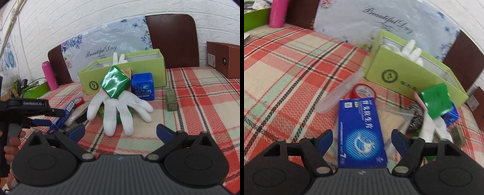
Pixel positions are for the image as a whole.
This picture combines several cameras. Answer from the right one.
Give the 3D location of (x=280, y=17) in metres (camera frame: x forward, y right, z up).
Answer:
(0.339, -0.295, 0.288)

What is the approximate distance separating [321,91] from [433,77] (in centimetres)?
23.6

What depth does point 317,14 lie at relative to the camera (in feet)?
1.250

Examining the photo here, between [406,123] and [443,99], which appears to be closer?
[406,123]

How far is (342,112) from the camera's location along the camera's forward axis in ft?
0.548

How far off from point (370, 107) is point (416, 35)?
0.351 m

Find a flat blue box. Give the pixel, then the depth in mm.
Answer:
(361, 133), 145 mm

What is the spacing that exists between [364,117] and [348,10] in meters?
0.377

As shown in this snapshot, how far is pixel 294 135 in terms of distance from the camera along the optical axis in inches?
5.93

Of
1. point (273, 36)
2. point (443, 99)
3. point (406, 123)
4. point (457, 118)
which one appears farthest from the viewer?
point (273, 36)

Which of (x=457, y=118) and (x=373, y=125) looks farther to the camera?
(x=457, y=118)

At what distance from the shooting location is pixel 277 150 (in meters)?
0.074

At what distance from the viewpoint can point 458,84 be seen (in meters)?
0.332

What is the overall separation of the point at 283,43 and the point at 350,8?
23.7cm

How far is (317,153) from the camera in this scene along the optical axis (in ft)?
0.244

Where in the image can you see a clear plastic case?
(342, 92)

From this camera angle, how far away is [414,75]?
0.269 meters

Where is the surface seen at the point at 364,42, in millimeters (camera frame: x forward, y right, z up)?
(434, 1, 193)

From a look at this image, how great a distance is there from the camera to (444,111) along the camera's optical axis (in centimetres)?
23.6
